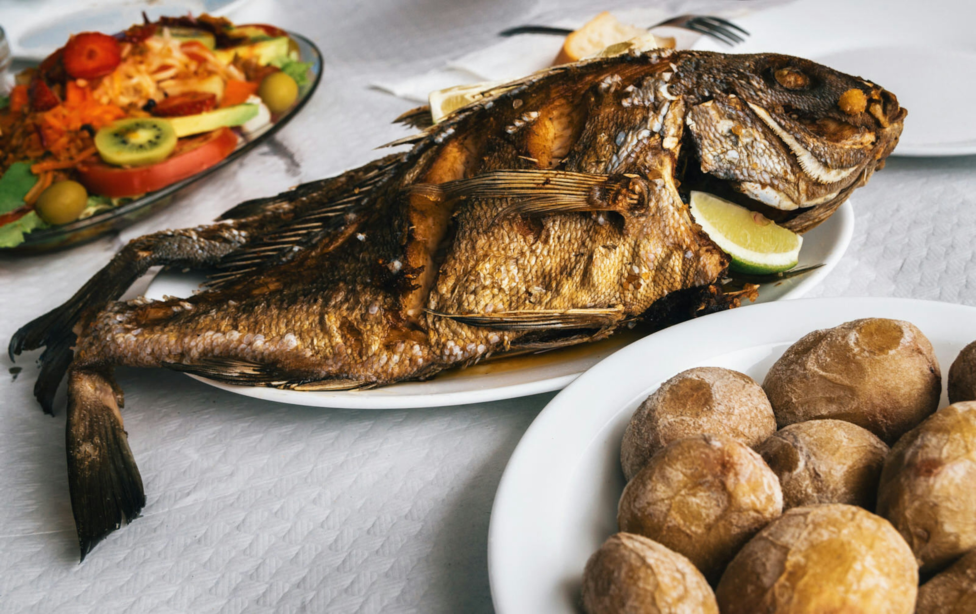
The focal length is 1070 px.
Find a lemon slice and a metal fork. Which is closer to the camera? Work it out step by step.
Lemon slice: pixel (746, 235), depth ≈ 43.0 cm
Metal fork: pixel (681, 20), depth ≈ 71.1 cm
Compare the depths: 43.0 < 71.1
Answer: lemon slice
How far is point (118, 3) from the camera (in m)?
0.849
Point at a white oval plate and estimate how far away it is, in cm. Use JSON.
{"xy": [516, 367], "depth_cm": 42.4}
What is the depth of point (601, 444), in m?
0.352
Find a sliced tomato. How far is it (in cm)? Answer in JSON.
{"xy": [159, 171], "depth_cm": 59.3}
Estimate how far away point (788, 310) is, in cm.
39.3
